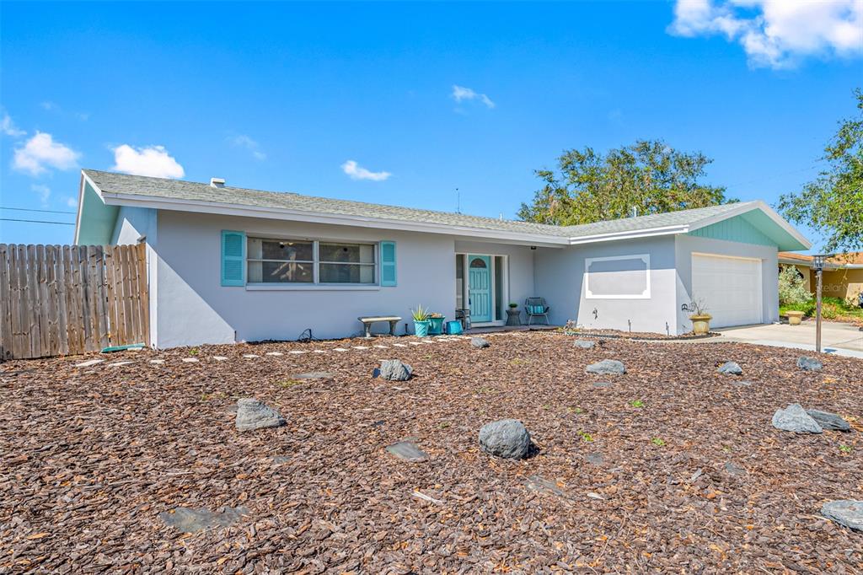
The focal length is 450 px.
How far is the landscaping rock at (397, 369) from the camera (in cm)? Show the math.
Opposite edges: (378, 369), (412, 371)
Physical span ≈ 42.5 cm
Span in pixels = √((412 - 378)² + (371 - 369)²) = 34 px
Depth = focal length × physical span / span in pixels = 450 × 42.5 / 34 = 562.5 cm
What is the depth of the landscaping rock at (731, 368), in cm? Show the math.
Opposite edges: (717, 369), (743, 371)
Physical span ≈ 36.8 cm
Span in pixels = √((743 - 717)² + (371 - 369)²) = 26 px
Depth = focal length × physical span / span in pixels = 450 × 36.8 / 26 = 636.9 cm
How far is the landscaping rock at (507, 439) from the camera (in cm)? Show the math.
Opposite edges: (478, 439), (531, 439)
Physical span ≈ 38.8 cm
Span in pixels = 531 - 478 = 53 px
Depth = focal length × physical span / span in pixels = 450 × 38.8 / 53 = 329.4 cm
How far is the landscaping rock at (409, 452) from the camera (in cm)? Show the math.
Opposite edges: (389, 445), (426, 460)
Physical span ≈ 29.1 cm
Span in pixels = √((426 - 389)² + (460 - 445)²) = 40 px
Depth = focal length × physical span / span in pixels = 450 × 29.1 / 40 = 327.4 cm
